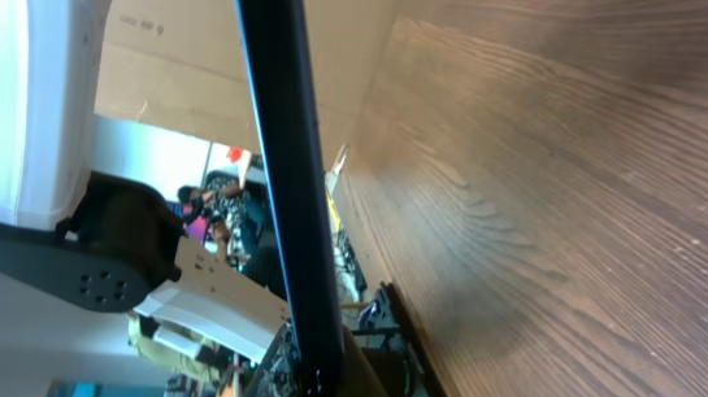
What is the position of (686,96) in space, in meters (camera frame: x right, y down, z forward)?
(0.238, -0.073, 0.314)

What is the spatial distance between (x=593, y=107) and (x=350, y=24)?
0.596 m

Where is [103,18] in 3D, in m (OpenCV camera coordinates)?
(-0.141, -0.101, 0.224)

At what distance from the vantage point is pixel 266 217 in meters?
3.425

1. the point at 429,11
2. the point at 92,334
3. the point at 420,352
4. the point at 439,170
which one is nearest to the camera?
the point at 420,352

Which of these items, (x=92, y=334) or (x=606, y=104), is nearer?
(x=606, y=104)

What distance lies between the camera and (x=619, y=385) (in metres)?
0.315

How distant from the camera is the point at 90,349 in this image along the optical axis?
419.2 cm

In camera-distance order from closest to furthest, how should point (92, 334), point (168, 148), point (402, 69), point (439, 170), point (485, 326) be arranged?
point (485, 326) < point (439, 170) < point (402, 69) < point (168, 148) < point (92, 334)

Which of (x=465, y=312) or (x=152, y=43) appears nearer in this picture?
(x=465, y=312)

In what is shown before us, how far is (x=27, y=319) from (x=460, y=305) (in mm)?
4948

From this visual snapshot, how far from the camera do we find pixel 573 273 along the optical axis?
1.207 feet

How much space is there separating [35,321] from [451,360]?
491.2 centimetres

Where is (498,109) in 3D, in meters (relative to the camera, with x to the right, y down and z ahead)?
(0.169, -0.105, 0.507)

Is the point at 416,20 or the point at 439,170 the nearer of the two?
the point at 439,170

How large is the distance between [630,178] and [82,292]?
42.1cm

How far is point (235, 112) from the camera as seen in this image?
87.1 cm

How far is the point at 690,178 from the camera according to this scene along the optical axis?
301 mm

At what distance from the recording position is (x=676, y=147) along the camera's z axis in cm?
31.4

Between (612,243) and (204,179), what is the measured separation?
378.7cm

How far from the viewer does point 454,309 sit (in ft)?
1.645

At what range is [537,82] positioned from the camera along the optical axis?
457mm

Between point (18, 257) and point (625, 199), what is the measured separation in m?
0.443
